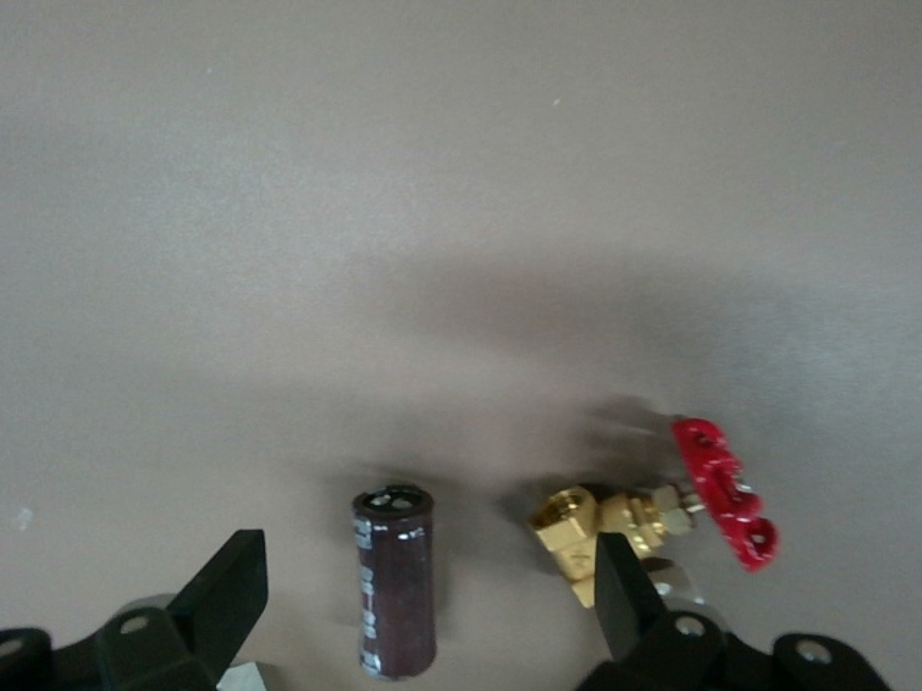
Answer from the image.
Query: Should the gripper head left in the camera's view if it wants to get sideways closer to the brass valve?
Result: no
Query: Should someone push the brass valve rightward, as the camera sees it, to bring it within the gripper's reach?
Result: no
